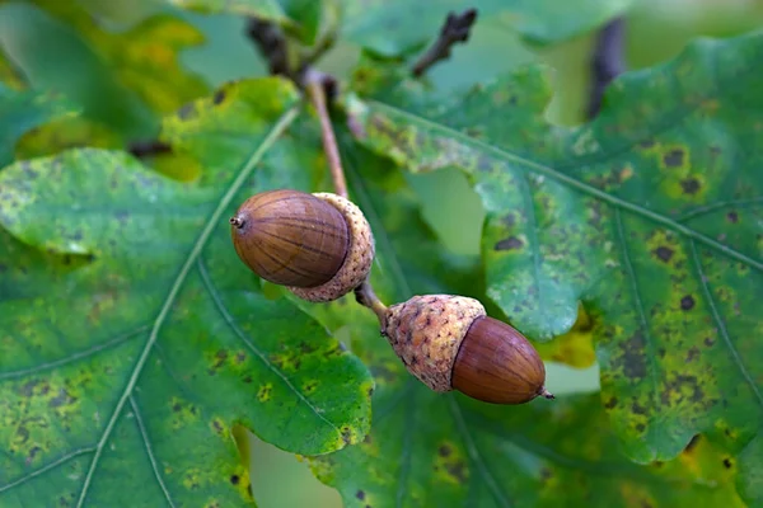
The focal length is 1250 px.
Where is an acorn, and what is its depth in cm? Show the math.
Pixel: (464, 349)
Edge pixels: (385, 313), (552, 395)
Size in pixels = √((552 − 385)² + (395 − 313)²) = 186 px
Actual size ≈ 2.8 cm
Depth = focal length × actual size ÷ size in pixels = 1250 × 2.8 ÷ 186 = 18.8 cm
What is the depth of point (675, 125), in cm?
22.4
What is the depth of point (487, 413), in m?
0.228
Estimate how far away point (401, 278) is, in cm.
23.8
